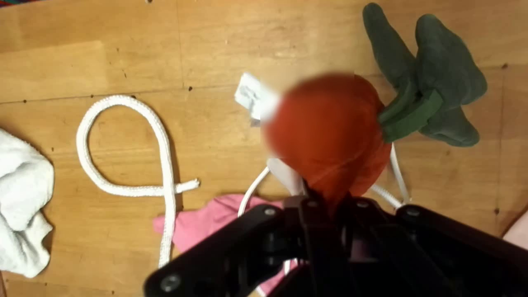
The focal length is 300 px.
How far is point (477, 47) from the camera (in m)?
0.321
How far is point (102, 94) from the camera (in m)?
0.444
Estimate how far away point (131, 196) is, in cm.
45.4
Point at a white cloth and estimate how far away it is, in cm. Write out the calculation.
Pixel: (24, 198)
Edge pixels: (27, 142), (27, 277)
Apparent size = 277 - 142 = 135 px
Physical size ≈ 23.2 cm
Distance = focal length × physical size / apparent size = 300 × 23.2 / 135 = 51.6 cm
